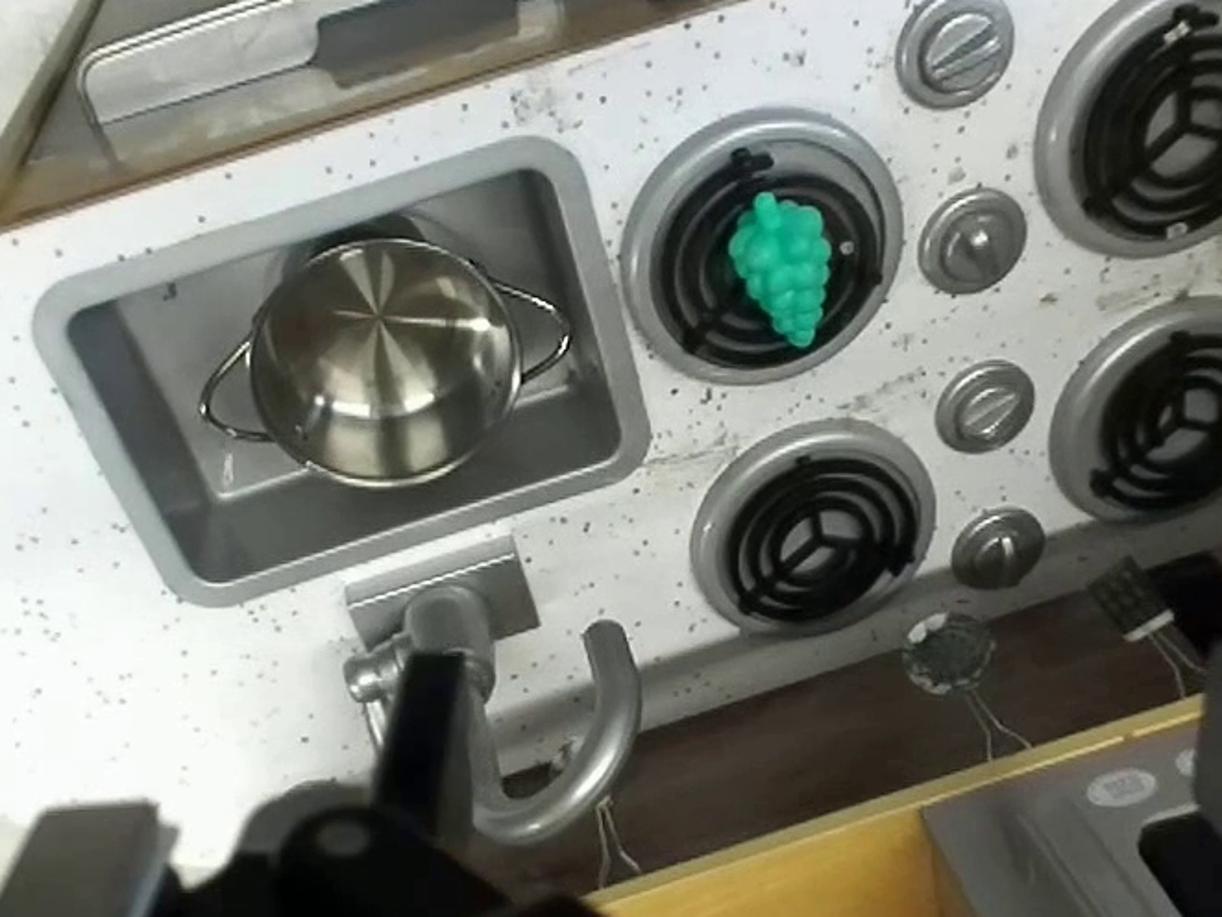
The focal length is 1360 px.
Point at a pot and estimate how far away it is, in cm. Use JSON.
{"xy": [379, 355], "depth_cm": 65.8}
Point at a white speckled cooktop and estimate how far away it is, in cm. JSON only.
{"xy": [67, 688], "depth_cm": 70.3}
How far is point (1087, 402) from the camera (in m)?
0.714
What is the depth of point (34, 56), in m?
1.085
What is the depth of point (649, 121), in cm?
59.7
